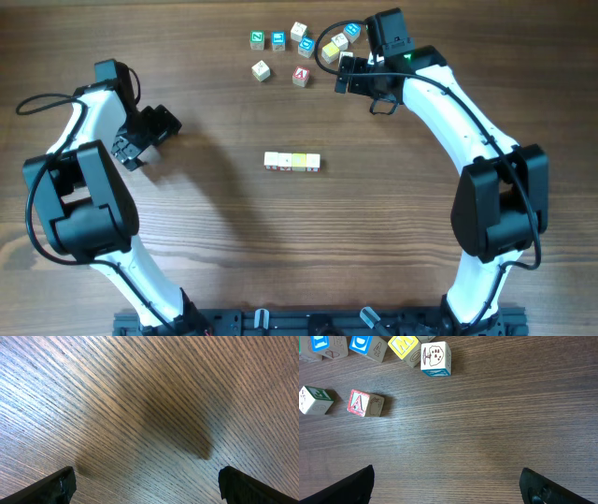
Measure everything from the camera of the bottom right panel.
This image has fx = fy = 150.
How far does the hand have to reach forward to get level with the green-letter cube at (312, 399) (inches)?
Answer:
5.2 inches
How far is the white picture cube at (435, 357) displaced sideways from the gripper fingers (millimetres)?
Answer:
left: 14 millimetres
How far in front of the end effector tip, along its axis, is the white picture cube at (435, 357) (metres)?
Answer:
0.111 metres
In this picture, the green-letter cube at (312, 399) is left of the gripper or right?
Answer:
left
